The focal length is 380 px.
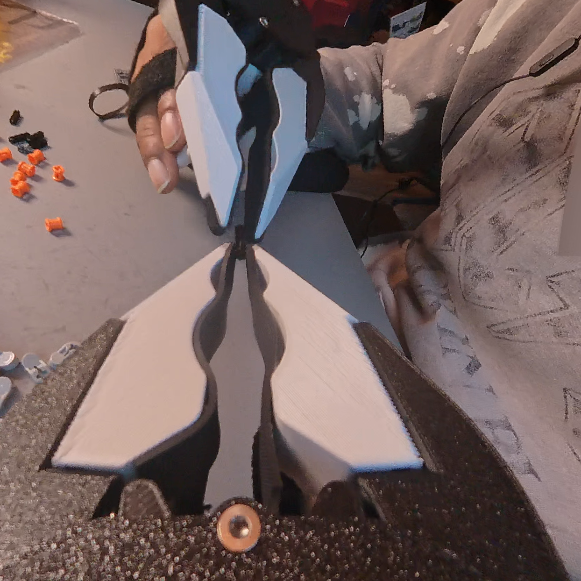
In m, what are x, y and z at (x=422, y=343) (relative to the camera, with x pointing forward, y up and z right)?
(0.271, -0.036, 0.088)

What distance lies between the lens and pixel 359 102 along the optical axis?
36.4 cm

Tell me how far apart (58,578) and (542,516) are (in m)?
0.23

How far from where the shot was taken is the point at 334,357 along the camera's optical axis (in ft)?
0.29

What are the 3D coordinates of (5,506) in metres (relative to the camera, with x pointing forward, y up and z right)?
(0.053, -0.033, -0.044)

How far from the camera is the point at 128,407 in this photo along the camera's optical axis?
0.230 ft

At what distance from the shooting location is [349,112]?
14.35 inches

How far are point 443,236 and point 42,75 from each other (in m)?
0.36

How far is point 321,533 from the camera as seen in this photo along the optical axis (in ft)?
0.17

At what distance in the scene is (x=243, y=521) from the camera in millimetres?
52

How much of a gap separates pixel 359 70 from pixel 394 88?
37mm

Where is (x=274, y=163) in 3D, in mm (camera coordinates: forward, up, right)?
(166, 56, -8)

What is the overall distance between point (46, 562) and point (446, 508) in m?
0.06

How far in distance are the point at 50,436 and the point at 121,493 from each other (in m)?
0.02

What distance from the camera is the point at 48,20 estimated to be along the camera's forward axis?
372mm

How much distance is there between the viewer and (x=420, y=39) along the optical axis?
0.36 metres

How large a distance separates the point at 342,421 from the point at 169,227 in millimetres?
220

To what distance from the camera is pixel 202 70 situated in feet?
0.49
